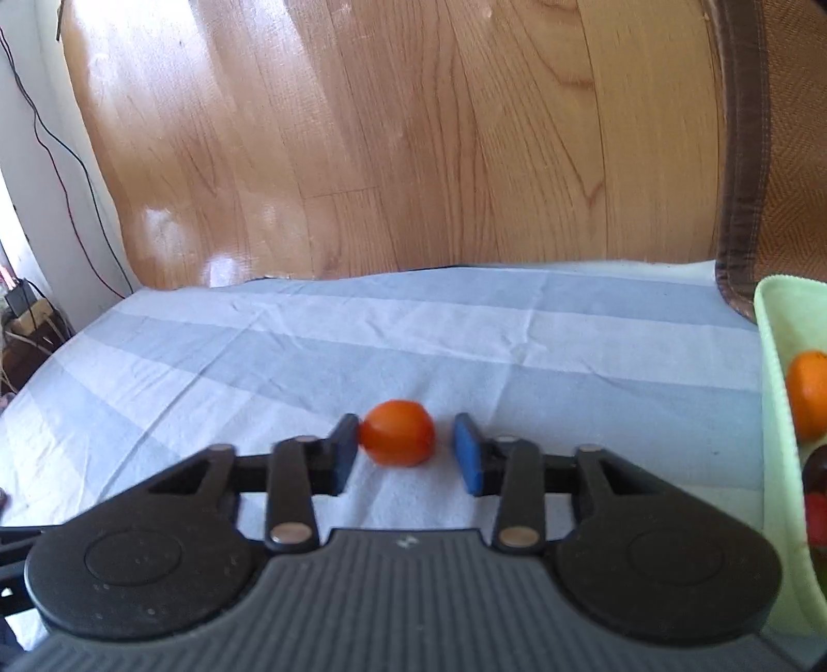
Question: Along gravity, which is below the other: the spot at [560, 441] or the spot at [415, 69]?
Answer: the spot at [560, 441]

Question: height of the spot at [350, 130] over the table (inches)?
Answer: 5.0 inches

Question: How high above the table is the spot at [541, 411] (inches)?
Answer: 0.0 inches

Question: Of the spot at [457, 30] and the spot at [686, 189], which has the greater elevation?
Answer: the spot at [457, 30]

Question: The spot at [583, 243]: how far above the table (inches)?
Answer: 0.7 inches

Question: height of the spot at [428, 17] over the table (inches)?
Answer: 8.0 inches

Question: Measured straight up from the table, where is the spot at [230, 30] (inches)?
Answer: 10.4 inches

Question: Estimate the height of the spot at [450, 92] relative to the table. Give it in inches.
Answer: 5.6 inches

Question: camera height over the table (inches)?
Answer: 5.2 inches

